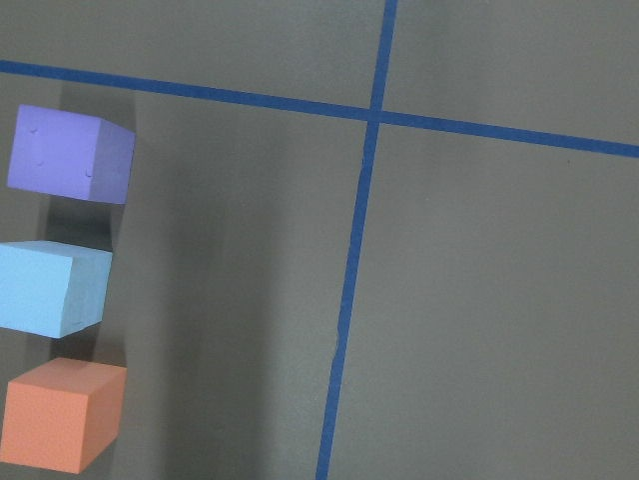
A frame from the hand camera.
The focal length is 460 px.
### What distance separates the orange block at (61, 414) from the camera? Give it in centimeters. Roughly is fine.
Depth: 33 cm.

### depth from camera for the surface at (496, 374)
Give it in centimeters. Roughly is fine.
I'd say 39 cm.

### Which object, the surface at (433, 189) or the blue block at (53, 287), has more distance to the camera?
Looks like the surface at (433, 189).

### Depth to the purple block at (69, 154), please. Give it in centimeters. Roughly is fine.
I'd say 33 cm.

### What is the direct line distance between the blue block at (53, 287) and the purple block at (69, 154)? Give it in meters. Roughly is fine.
Somewhere around 0.10 m.

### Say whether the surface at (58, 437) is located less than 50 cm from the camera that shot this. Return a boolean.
true

